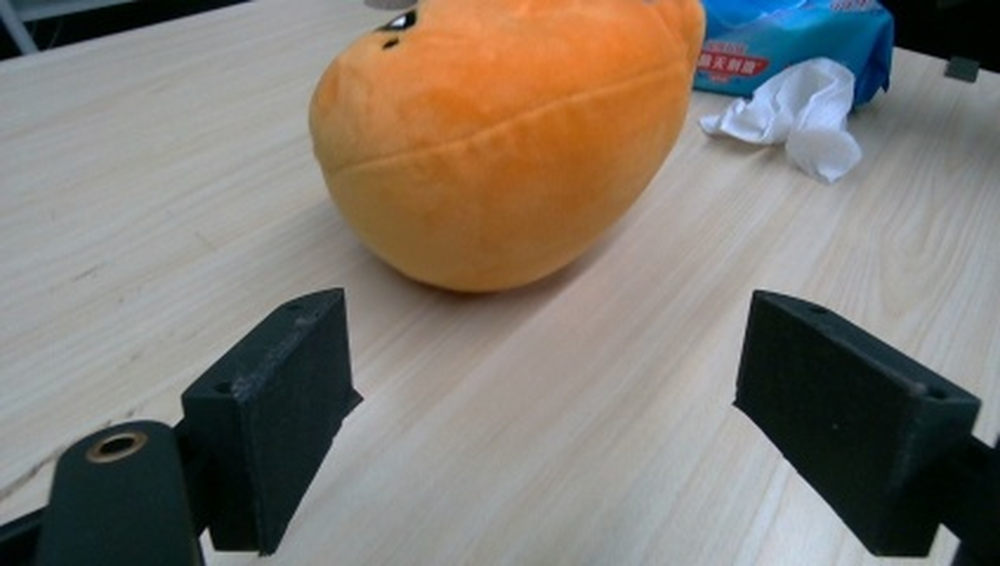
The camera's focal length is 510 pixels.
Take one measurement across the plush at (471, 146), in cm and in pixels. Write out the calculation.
Actual size ≈ 12.6 cm
Edges: (314, 146), (670, 146)
Size in the image = 670 − 314 = 356 px
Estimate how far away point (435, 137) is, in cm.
15.2
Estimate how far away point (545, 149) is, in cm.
15.8
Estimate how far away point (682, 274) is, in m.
0.236
